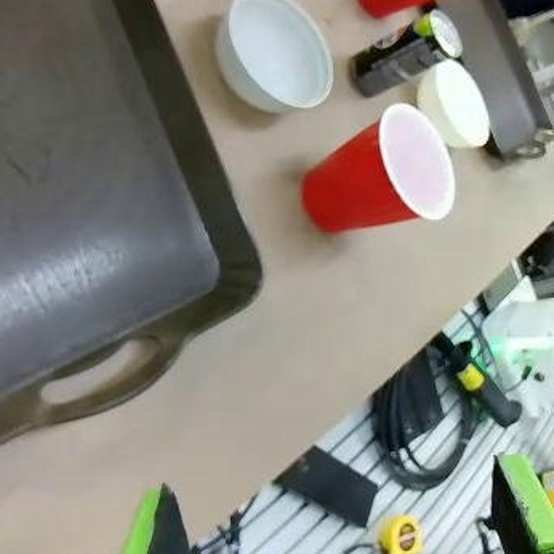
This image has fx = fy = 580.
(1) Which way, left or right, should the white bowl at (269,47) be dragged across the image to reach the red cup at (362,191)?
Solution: Right
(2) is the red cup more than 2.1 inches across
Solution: Yep
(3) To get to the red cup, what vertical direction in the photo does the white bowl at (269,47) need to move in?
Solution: Down
